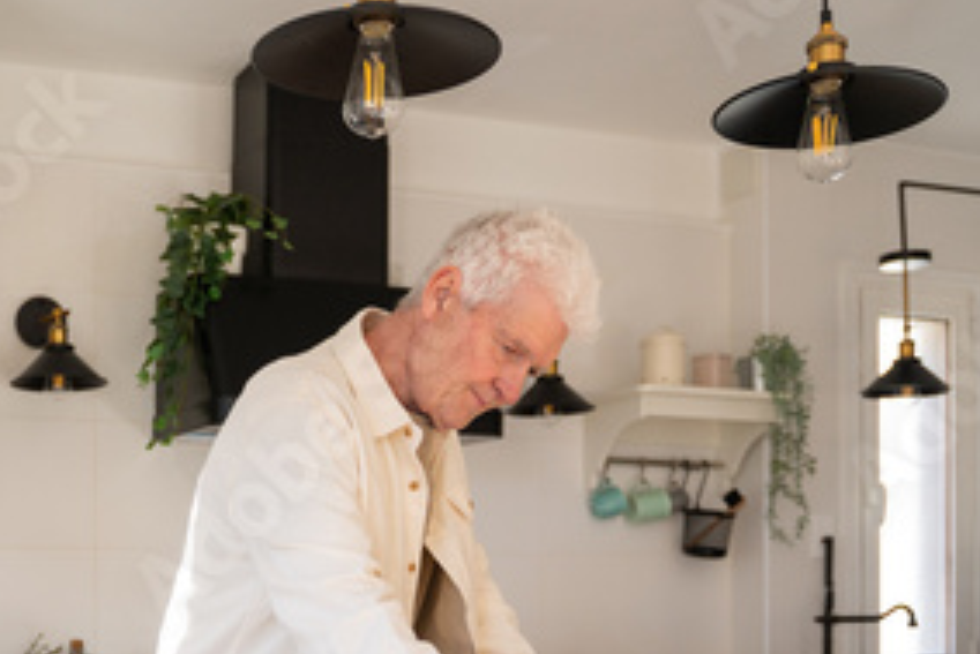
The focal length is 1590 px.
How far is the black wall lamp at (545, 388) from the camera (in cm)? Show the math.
Edge pixels: (508, 409), (594, 409)
Physical span ≈ 23.6 cm
Span in pixels = 594 - 508 = 86 px
Depth = focal length × physical span / span in pixels = 1590 × 23.6 / 86 = 436.3 cm
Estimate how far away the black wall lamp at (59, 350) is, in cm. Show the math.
Edge pixels: (43, 295), (43, 393)
Physical span ≈ 23.8 cm
Span in pixels = 393 - 295 = 98 px
Depth = focal length × physical span / span in pixels = 1590 × 23.8 / 98 = 386.1 cm
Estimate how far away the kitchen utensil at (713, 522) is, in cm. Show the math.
Edge pixels: (724, 492), (724, 558)
Physical span ≈ 19.6 cm
Span in pixels = 558 - 492 = 66 px
Depth = focal length × physical span / span in pixels = 1590 × 19.6 / 66 = 472.2 cm
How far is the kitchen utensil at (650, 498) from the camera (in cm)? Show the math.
Edge pixels: (641, 467), (641, 523)
Physical span ≈ 16.5 cm
Span in pixels = 523 - 467 = 56 px
Depth = focal length × physical span / span in pixels = 1590 × 16.5 / 56 = 468.5 cm
